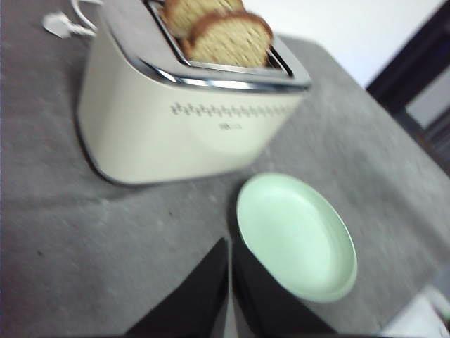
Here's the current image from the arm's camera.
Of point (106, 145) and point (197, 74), point (106, 145) is lower.
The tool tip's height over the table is 23.9 centimeters.
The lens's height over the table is 33.7 centimeters.
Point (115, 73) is 15.1 centimeters above the table.
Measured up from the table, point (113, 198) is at 0.0 centimeters.
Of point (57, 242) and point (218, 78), point (57, 242) is lower.
